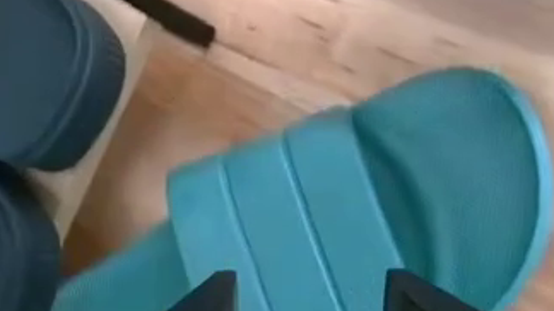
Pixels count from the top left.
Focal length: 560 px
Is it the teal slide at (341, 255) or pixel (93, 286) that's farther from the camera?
Pixel (93, 286).
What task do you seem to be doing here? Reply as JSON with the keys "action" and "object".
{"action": "reaching for or handling", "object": "teal slide sandal"}
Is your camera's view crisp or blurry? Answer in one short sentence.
The view is rather blurry, with soft edges and little fine detail.
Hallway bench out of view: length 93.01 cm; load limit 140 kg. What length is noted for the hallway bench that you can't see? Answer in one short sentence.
The hallway bench is noted as 93.01 cm long.
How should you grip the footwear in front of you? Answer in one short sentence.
Close your fingers gently on the strap so that it doesn't slip or get bent out of shape.
